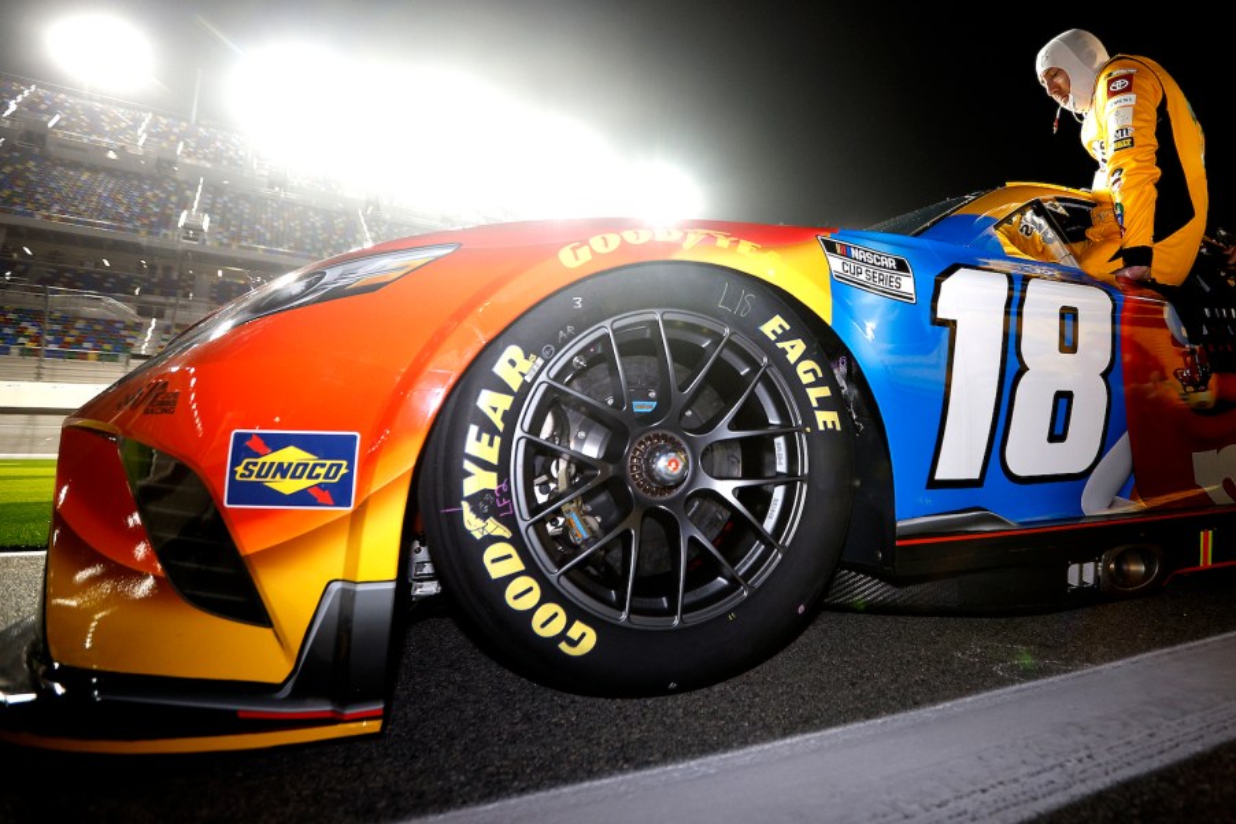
The distance between the lens and the spot at column 1205, row 523 is 1.7 m.
As far as I can tell, the racing tire @ column 640, row 481 is 1.2 m from the camera.
The wheel rim @ column 658, row 468 is at a depth of 1.2 m.
